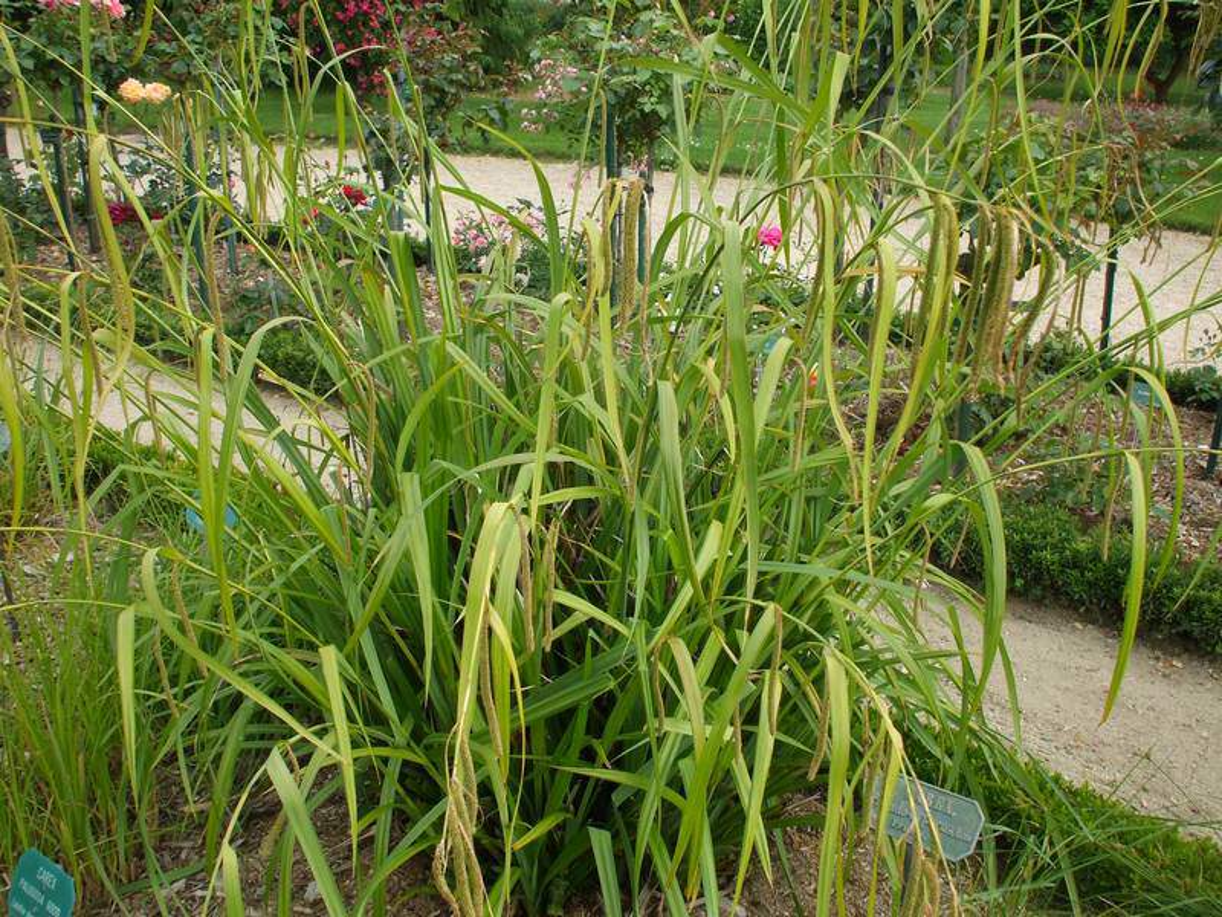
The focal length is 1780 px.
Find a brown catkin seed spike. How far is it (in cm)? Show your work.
Location: (996, 301)
Opposite edges: (973, 390), (1008, 213)
Apparent size = √((1008 - 973)² + (390 - 213)²) = 180 px
Real size ≈ 16.7 cm
Distance = focal length × real size / apparent size = 1780 × 16.7 / 180 = 165.1 cm
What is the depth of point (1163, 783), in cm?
233.0
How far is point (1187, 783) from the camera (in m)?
2.328
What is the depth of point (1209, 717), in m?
2.457
